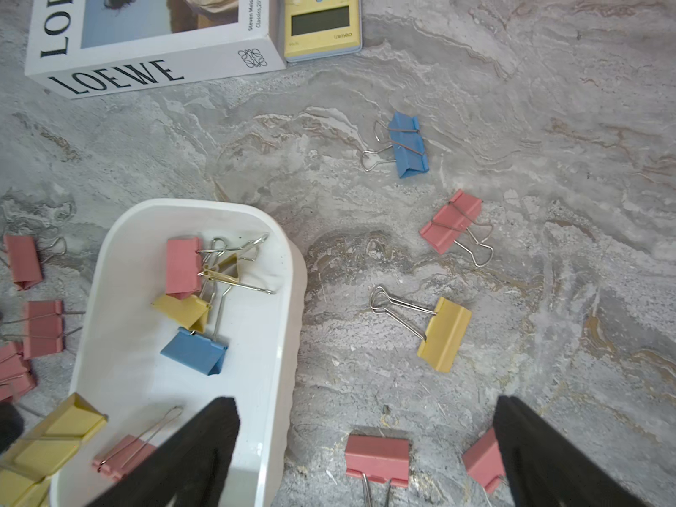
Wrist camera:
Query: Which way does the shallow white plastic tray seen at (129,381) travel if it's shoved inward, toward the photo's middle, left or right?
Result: Right
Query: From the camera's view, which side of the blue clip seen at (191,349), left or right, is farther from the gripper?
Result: Left
